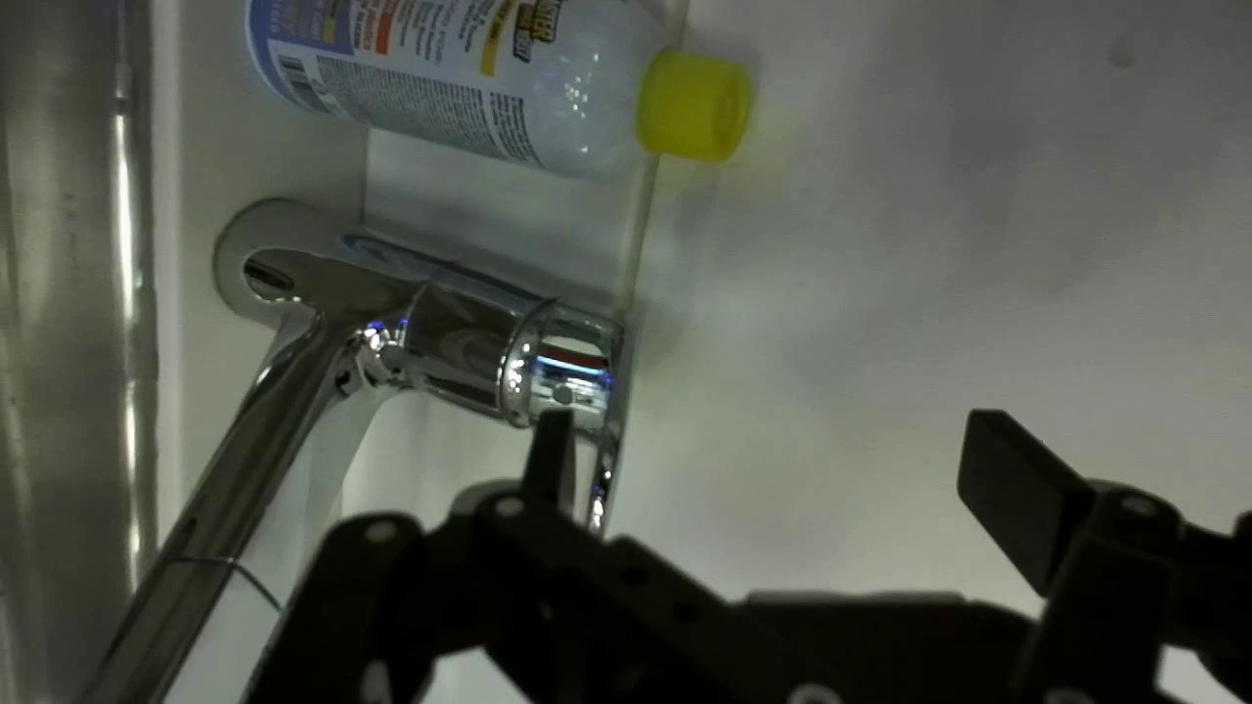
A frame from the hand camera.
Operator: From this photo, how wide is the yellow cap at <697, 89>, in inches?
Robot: 1.5 in.
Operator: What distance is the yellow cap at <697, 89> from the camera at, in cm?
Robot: 23.2 cm.
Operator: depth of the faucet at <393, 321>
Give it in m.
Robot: 0.270 m.
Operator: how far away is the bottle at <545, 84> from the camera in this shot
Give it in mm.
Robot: 234 mm.
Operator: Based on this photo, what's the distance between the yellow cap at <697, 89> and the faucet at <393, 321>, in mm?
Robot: 138 mm.
